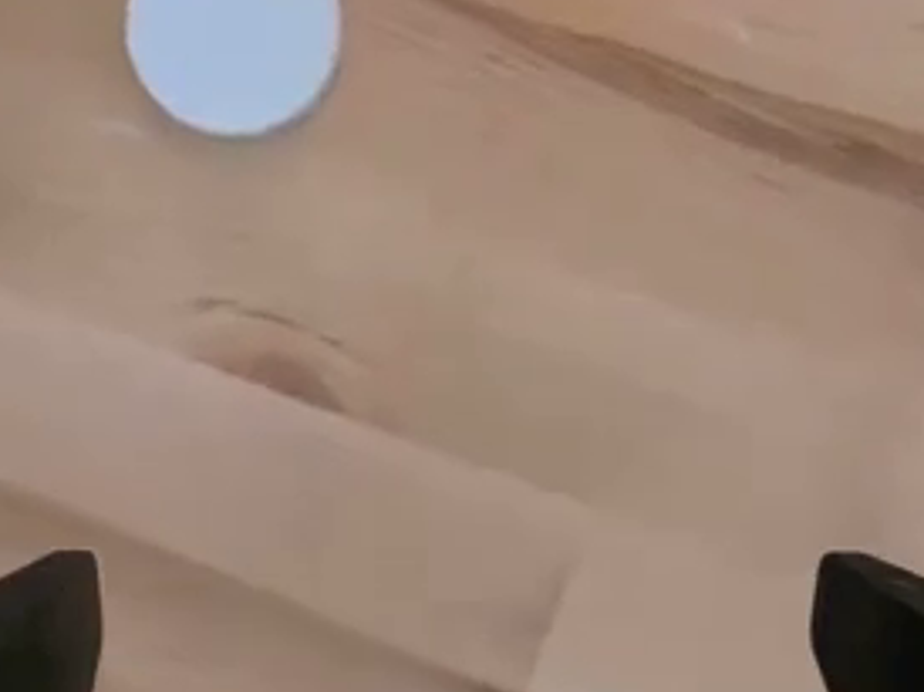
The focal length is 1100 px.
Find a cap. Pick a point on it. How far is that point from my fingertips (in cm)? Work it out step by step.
Where the fingertips would meet: pixel (474, 592), depth: about 10.9 cm
Cap: pixel (234, 21), depth: about 23.1 cm
Forward = object depth - fingertip depth = 23.1 - 10.9 = 12.2 cm
Right of the fingertips: about -3.9 cm
Down from the fingertips: about -10.0 cm
Straight-line distance = sqrt(forward^2 + right^2 + down^2) = sqrt(12.2^2 + (-3.9)^2 + (-10.0)^2) = 16.2 cm
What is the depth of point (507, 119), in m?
0.233
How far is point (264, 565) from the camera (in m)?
0.247
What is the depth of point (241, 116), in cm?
23.3
